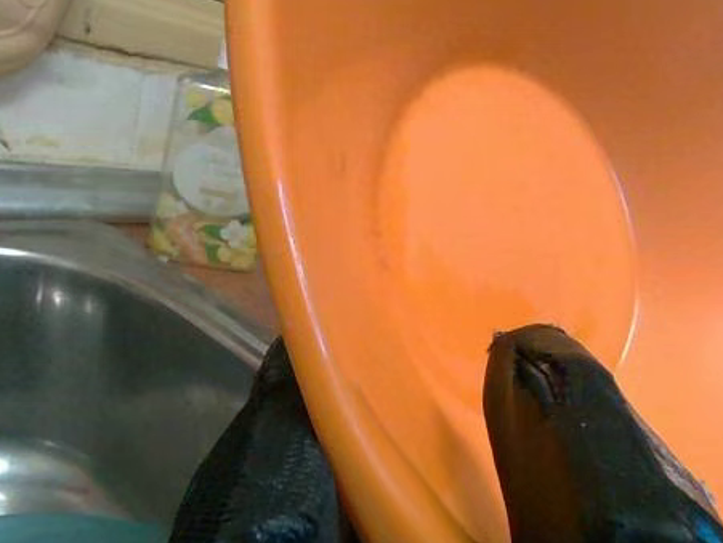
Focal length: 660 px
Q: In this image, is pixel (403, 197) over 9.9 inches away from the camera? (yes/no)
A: no
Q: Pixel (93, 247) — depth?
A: I'd say 41.3 centimeters.
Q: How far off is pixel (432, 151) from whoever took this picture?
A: Estimated at 13.1 centimeters.
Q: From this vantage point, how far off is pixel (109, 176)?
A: Its depth is about 49.6 centimeters.
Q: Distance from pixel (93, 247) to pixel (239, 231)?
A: Approximately 9.5 centimeters.
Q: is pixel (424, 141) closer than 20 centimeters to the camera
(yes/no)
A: yes
